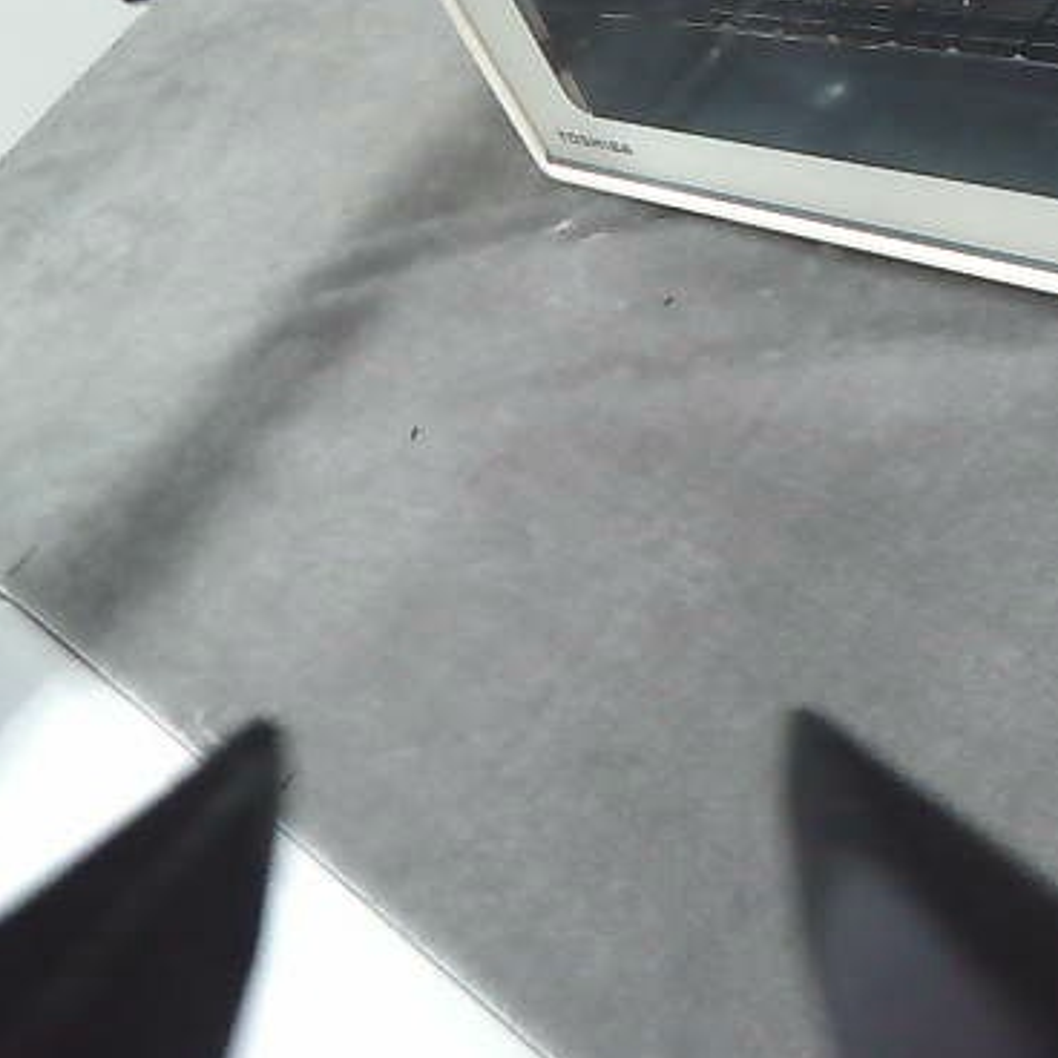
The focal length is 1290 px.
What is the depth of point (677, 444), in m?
0.496
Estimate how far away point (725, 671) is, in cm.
43.2
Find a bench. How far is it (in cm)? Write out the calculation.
Position in the image: (734, 539)
Edges: (485, 989), (856, 255)
Size in the image = √((856 - 485)² + (989 - 255)²) = 822 px
Physical size ≈ 30.1 cm
Distance = focal length · physical size / size in the image = 1290 · 30.1 / 822 = 47.2 cm
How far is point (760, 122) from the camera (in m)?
0.474
